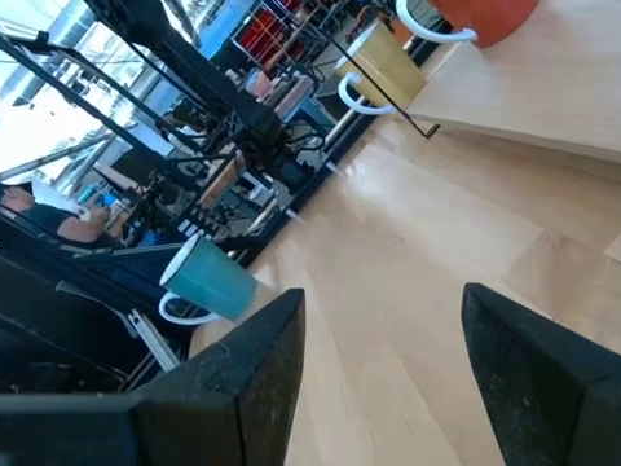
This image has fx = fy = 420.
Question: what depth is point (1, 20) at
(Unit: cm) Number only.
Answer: 401.0

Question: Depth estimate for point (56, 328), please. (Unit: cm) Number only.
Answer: 359.0

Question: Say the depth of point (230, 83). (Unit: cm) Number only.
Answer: 67.6

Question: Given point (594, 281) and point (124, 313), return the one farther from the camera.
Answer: point (124, 313)

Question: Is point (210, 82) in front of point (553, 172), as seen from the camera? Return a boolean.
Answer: False

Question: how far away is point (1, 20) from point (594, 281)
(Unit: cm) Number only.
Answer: 515.8

